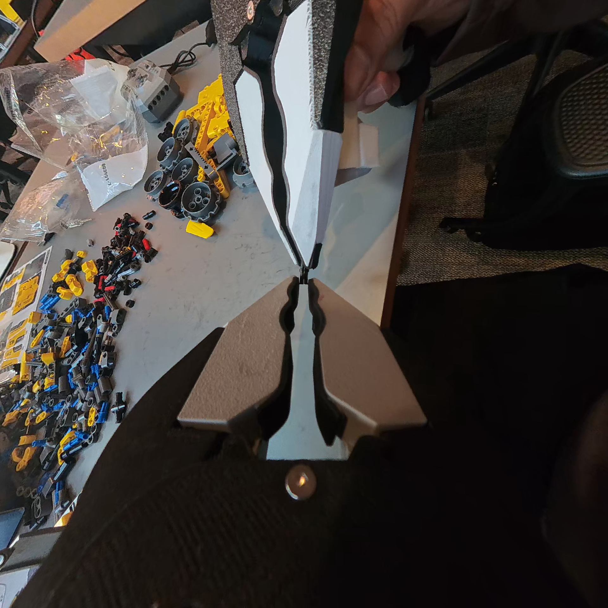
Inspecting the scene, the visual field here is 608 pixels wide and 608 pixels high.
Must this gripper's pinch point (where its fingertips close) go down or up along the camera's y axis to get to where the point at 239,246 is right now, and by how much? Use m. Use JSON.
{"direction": "up", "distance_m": 0.033}

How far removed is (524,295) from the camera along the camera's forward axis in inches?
7.93

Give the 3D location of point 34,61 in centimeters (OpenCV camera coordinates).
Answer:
(-139.5, -125.6, 132.1)

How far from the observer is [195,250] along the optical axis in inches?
9.34

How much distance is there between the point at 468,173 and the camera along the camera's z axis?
846mm

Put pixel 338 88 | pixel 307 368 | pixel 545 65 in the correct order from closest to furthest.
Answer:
pixel 338 88
pixel 307 368
pixel 545 65

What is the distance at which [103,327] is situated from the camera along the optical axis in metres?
0.245

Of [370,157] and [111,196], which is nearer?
[370,157]

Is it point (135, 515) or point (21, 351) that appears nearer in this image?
point (135, 515)

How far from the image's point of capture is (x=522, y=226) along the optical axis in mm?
558

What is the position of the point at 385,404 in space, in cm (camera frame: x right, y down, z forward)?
(2.2, 2.7, 6.9)

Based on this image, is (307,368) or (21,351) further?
(21,351)

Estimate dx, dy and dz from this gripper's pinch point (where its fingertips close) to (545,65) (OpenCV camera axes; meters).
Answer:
(0.654, -0.631, 0.538)

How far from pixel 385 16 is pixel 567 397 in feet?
0.778

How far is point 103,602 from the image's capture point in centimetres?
3.7

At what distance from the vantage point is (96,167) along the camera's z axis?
1.058ft

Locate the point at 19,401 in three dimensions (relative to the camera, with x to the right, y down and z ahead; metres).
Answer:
(-0.303, 0.104, 0.272)

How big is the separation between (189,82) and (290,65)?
1.190ft

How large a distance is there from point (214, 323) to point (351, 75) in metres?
0.171

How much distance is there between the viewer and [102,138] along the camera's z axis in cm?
33.7

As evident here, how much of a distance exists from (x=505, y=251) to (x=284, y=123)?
2.811 feet

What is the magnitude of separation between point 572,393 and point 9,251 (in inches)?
29.12

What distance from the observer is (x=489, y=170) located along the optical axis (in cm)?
81.2

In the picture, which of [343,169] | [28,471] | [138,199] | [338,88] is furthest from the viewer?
[138,199]

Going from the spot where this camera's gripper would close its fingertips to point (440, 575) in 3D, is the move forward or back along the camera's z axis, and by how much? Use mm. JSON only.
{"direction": "back", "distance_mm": 113}

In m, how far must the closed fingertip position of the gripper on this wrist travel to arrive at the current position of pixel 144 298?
0.181

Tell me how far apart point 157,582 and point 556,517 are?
22.0cm
